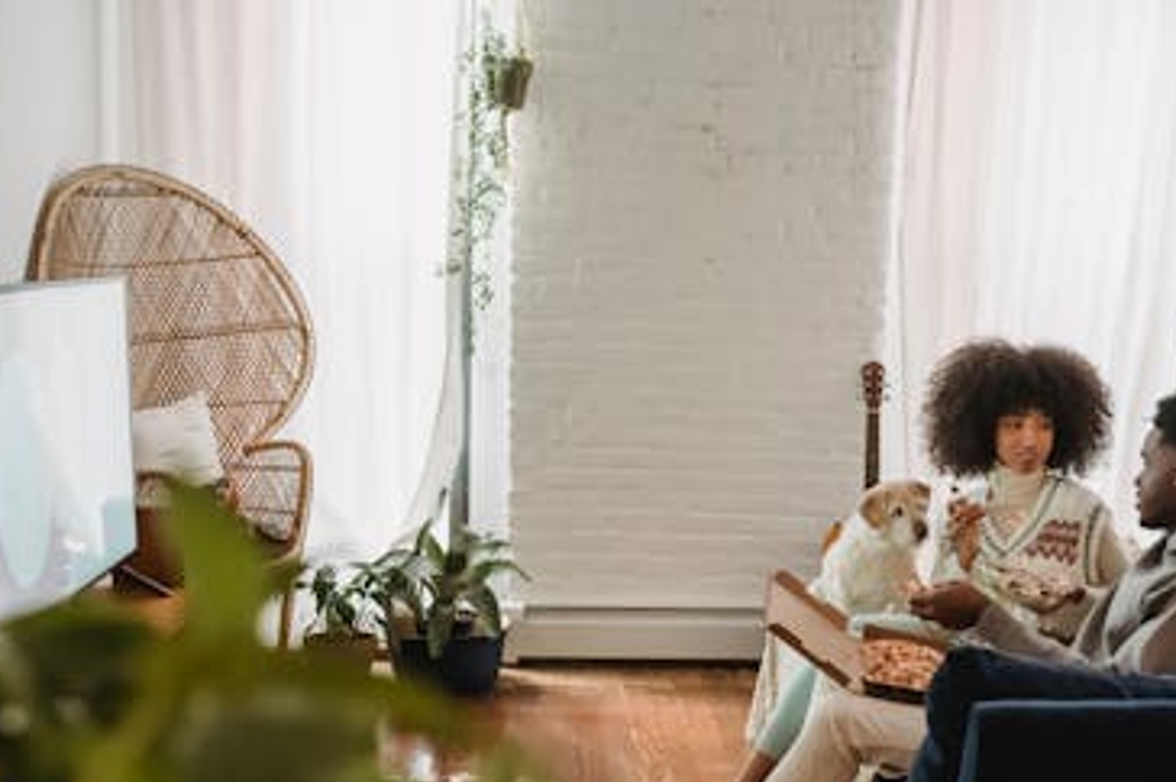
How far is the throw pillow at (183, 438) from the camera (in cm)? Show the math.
Edge pixels: (202, 392), (202, 486)
True size: about 21.3 cm
Size in the image = 486 - 392 = 94 px
Focal length: about 1730 px
Depth = focal length * true size / size in the image = 1730 * 21.3 / 94 = 392.0 cm
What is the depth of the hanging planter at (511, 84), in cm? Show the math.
Edge pixels: (511, 55), (511, 112)
True size: about 15.2 cm
Size in the image = 112 - 55 = 57 px
Depth = focal length * true size / size in the image = 1730 * 15.2 / 57 = 461.3 cm
